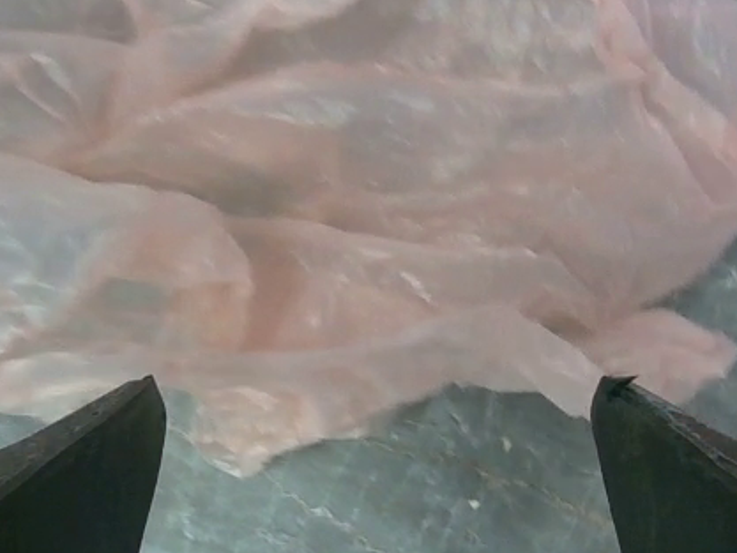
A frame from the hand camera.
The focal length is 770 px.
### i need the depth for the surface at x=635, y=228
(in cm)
21.7 cm.

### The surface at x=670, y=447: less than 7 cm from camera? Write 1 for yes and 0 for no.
0

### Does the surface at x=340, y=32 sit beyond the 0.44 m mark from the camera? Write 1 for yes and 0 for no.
0

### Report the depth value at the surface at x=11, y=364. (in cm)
16.6 cm.

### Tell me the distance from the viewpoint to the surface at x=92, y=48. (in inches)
9.5 in.

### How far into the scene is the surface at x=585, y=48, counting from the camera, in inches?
8.6 in.

